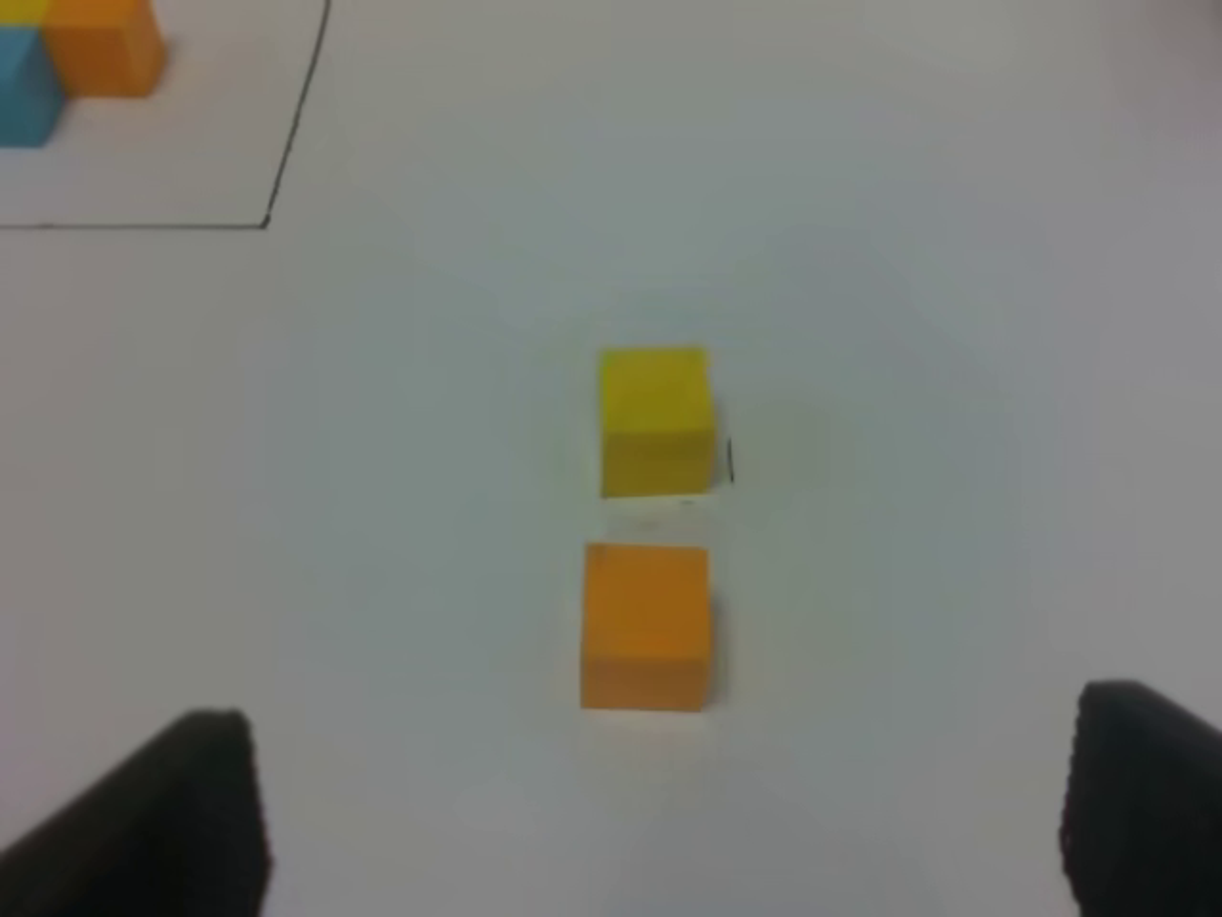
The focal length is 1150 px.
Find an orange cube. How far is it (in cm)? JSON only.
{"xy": [646, 623], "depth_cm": 35.6}
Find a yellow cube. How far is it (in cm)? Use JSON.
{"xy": [653, 419], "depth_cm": 40.3}
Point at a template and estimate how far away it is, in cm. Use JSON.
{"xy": [88, 56], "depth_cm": 55.2}
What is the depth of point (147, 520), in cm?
42.3
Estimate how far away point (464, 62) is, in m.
0.606
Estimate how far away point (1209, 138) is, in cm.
55.8
